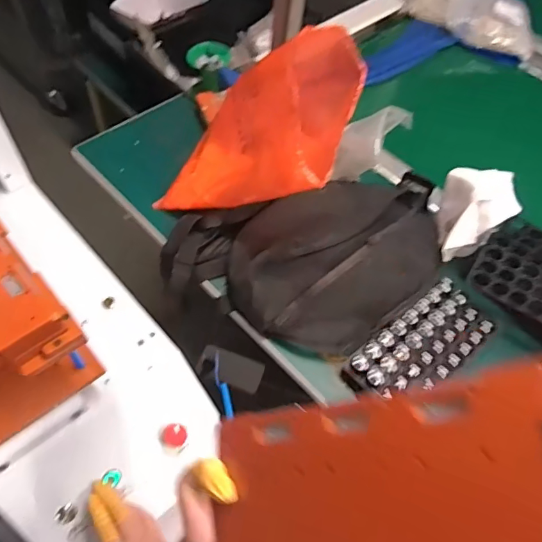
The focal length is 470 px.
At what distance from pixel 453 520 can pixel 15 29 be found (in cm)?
211.1

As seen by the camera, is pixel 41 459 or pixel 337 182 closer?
pixel 41 459

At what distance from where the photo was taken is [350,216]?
25.96 inches

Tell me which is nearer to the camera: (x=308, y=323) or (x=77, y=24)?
(x=308, y=323)

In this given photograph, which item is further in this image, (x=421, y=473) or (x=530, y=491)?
(x=421, y=473)

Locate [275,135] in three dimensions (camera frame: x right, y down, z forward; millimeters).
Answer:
(4, -153, 558)

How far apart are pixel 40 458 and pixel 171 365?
7.08 inches

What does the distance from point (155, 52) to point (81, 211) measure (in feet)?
1.864

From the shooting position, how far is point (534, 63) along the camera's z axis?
97.0cm

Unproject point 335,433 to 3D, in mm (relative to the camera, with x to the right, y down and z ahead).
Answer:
(42, 109, 306)

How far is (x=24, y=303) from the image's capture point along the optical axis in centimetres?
41.8

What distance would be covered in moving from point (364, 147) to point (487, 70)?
1.740 feet

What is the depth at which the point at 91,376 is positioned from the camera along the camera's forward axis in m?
0.511

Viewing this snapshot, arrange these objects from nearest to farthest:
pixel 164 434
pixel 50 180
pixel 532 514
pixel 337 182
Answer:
pixel 532 514, pixel 164 434, pixel 337 182, pixel 50 180

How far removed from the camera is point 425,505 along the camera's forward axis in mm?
257

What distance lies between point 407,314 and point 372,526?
345 millimetres

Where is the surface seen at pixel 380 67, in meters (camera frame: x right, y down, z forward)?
(0.241, -0.449, 1.104)

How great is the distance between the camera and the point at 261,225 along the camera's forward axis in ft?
2.101

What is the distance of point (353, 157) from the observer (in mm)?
673

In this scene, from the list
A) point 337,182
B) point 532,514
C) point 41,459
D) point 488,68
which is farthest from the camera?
point 488,68

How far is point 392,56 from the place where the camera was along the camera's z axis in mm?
1083

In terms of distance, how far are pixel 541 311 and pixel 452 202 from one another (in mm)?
175

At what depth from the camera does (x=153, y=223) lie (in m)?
0.711
